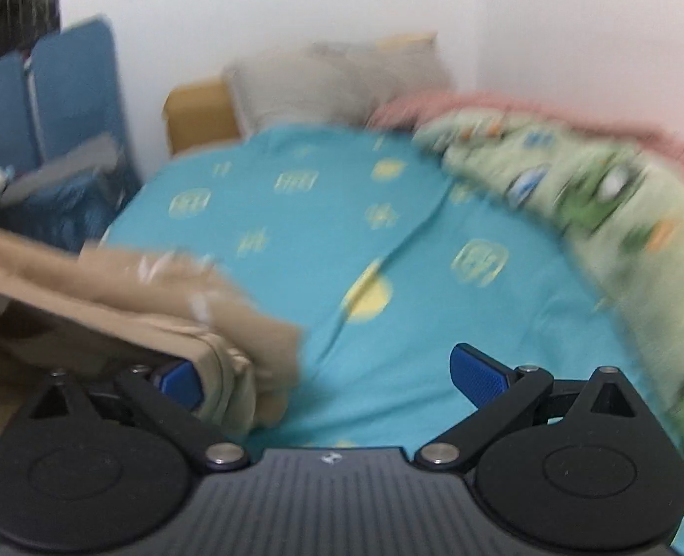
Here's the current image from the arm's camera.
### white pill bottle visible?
Nope.

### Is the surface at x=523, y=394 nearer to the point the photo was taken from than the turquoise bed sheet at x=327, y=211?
Yep.

